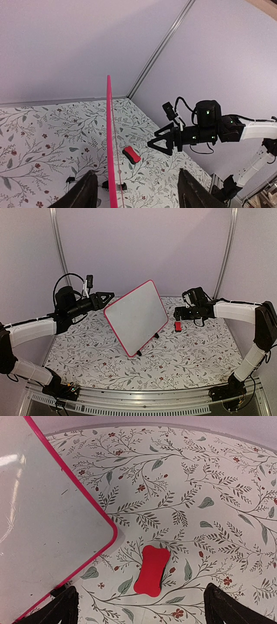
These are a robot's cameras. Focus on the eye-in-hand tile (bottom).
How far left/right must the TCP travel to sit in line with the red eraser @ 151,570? 1.6 cm to the right, approximately.
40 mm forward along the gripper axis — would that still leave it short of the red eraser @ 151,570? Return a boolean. true
